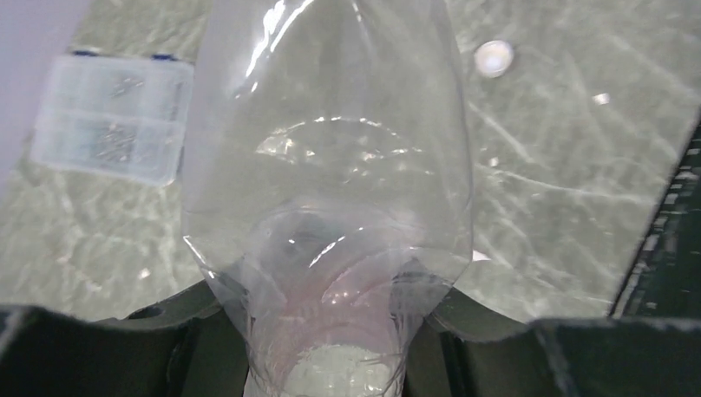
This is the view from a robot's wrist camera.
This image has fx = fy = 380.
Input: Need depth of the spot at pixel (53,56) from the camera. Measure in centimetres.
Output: Approx. 50.3 cm
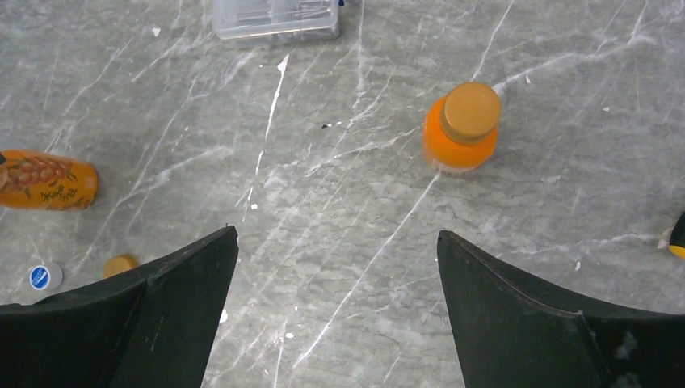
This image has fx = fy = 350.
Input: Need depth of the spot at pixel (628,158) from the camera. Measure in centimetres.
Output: Approx. 32.8 cm
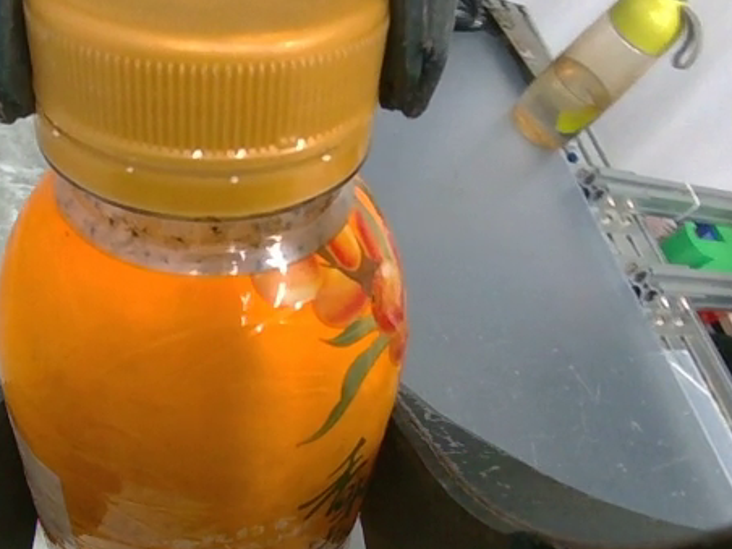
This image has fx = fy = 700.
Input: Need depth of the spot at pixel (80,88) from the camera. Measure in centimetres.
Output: Approx. 6.3 cm
